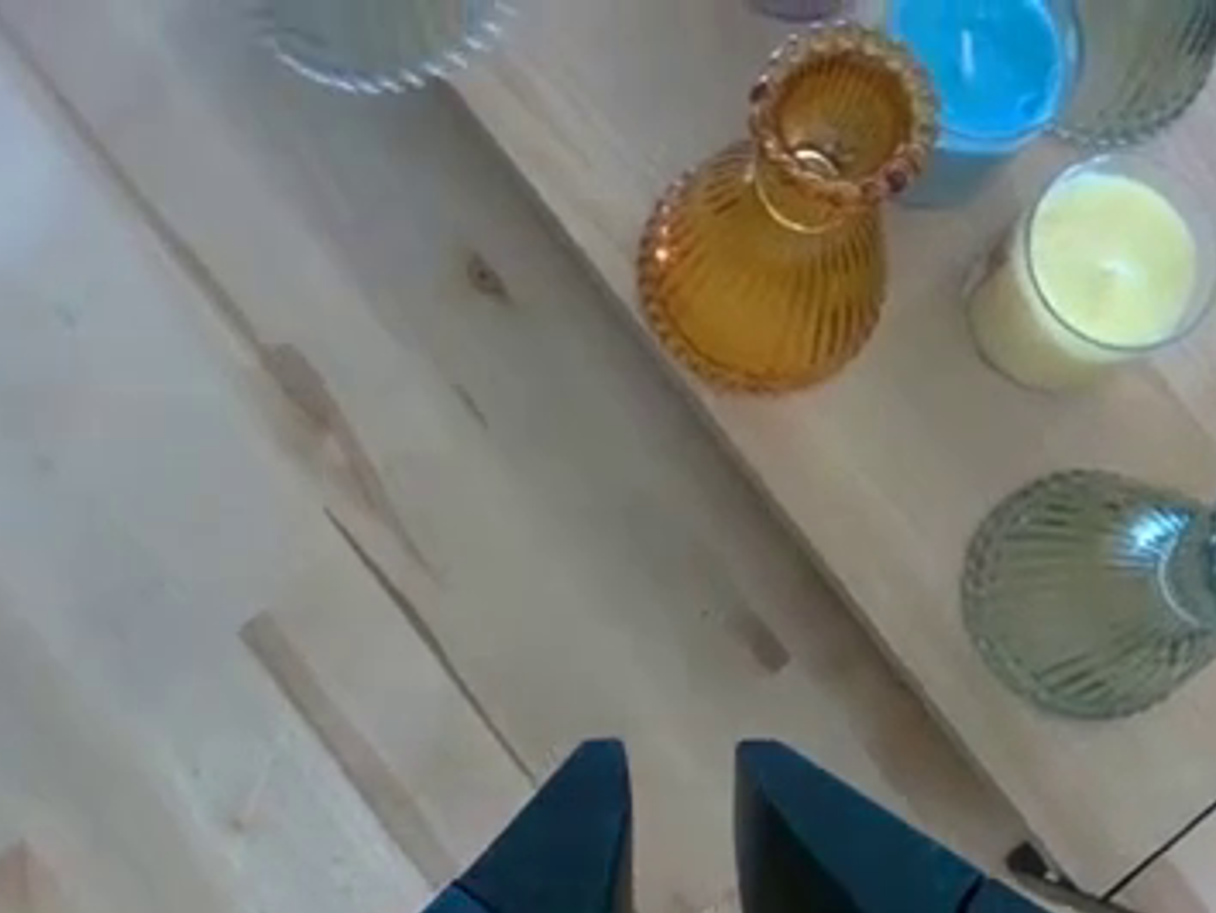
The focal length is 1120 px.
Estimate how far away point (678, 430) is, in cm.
35.3
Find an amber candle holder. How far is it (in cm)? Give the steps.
Pixel: (760, 259)
Endpoints: (724, 151), (886, 279)
Size in the image = √((886 − 724)² + (279 − 151)²) = 206 px
Actual size ≈ 5.2 cm
Distance = focal length × actual size / size in the image = 1120 × 5.2 / 206 = 28.3 cm
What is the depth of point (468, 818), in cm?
34.1
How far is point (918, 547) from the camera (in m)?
0.307
